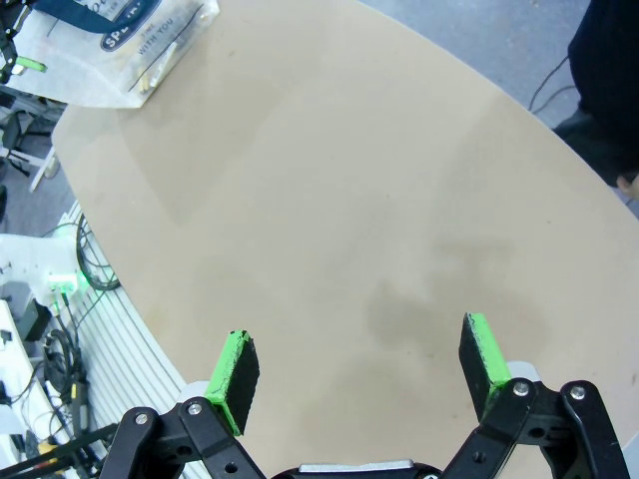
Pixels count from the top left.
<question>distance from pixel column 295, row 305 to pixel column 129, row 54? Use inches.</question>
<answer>19.8</answer>
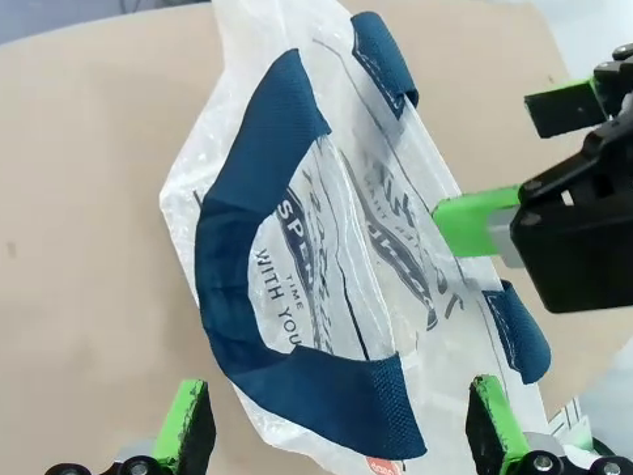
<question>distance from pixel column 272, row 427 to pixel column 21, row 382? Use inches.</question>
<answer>8.5</answer>
